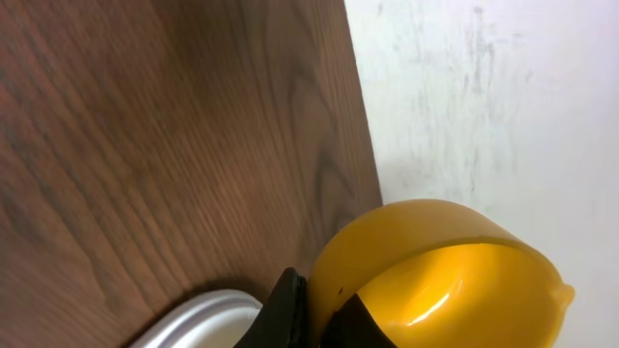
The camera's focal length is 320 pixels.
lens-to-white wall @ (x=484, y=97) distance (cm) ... 31.9
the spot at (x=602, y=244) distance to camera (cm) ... 33.3
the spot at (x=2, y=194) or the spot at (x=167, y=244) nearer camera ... spot at (x=2, y=194)
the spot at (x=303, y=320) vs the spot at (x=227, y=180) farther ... spot at (x=227, y=180)
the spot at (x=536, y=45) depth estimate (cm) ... 26.7
